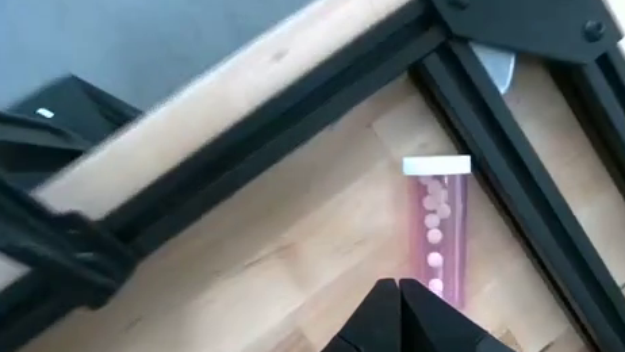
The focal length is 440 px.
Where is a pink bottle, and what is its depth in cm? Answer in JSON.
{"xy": [438, 173], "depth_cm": 18.2}
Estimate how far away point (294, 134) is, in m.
0.161
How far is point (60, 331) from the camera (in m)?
0.172
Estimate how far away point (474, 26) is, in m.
0.165
